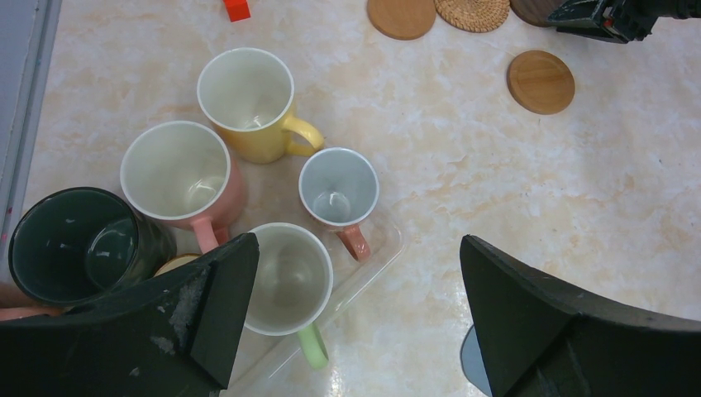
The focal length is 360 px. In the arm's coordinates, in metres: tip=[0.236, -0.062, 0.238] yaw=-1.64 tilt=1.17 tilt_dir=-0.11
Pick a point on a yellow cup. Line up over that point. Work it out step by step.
Yellow cup: pixel (244, 83)
Spot straight below the gripper: (333, 283)
Error right in the image ≈ -0.094 m
Error up in the image ≈ 0.183 m
Image right, in the arm's axes = (cos(yaw), sin(yaw)) = (cos(-1.64), sin(-1.64)) = (-0.069, -0.998)
Image up, in the arm's axes = (-sin(yaw), cos(yaw)) = (0.998, -0.069)
Move = error right · image right + error up · image up = -0.094 · (-0.069, -0.998) + 0.183 · (0.998, -0.069) = (0.189, 0.081) m
Goal = tip + move = (0.236, -0.062) + (0.189, 0.081) = (0.425, 0.019) m
Length of the move = √(0.189² + 0.081²) = 0.206 m
Lined up before moving (within 0.02 m)? 0.206 ≥ 0.02, so no
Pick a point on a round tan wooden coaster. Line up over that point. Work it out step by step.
Round tan wooden coaster: pixel (539, 74)
Spot straight below the gripper: (333, 283)
Error right in the image ≈ 0.257 m
Error up in the image ≈ 0.263 m
Image right, in the arm's axes = (cos(yaw), sin(yaw)) = (cos(-1.64), sin(-1.64)) = (-0.069, -0.998)
Image up, in the arm's axes = (-sin(yaw), cos(yaw)) = (0.998, -0.069)
Move = error right · image right + error up · image up = 0.257 · (-0.069, -0.998) + 0.263 · (0.998, -0.069) = (0.245, -0.275) m
Goal = tip + move = (0.236, -0.062) + (0.245, -0.275) = (0.481, -0.337) m
Length of the move = √(0.245² + (-0.275)²) = 0.368 m
Lined up before moving (within 0.02 m)? 0.368 ≥ 0.02, so no
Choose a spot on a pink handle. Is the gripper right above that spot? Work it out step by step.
Pink handle: pixel (349, 235)
Spot straight below the gripper: (333, 283)
Error right in the image ≈ 0.009 m
Error up in the image ≈ 0.037 m
Image right, in the arm's axes = (cos(yaw), sin(yaw)) = (cos(-1.64), sin(-1.64)) = (-0.069, -0.998)
Image up, in the arm's axes = (-sin(yaw), cos(yaw)) = (0.998, -0.069)
Move = error right · image right + error up · image up = 0.009 · (-0.069, -0.998) + 0.037 · (0.998, -0.069) = (0.036, -0.012) m
Goal = tip + move = (0.236, -0.062) + (0.036, -0.012) = (0.272, -0.074) m
Length of the move = √(0.036² + (-0.012)²) = 0.038 m
Lined up (within 0.02 m)? 0.038 ≥ 0.02, so no
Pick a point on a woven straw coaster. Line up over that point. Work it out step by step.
Woven straw coaster: pixel (465, 18)
Spot straight below the gripper: (333, 283)
Error right in the image ≈ 0.165 m
Error up in the image ≈ 0.341 m
Image right, in the arm's axes = (cos(yaw), sin(yaw)) = (cos(-1.64), sin(-1.64)) = (-0.069, -0.998)
Image up, in the arm's axes = (-sin(yaw), cos(yaw)) = (0.998, -0.069)
Move = error right · image right + error up · image up = 0.165 · (-0.069, -0.998) + 0.341 · (0.998, -0.069) = (0.329, -0.188) m
Goal = tip + move = (0.236, -0.062) + (0.329, -0.188) = (0.565, -0.250) m
Length of the move = √(0.329² + (-0.188)²) = 0.379 m
Lined up before moving (within 0.02 m)? 0.379 ≥ 0.02, so no
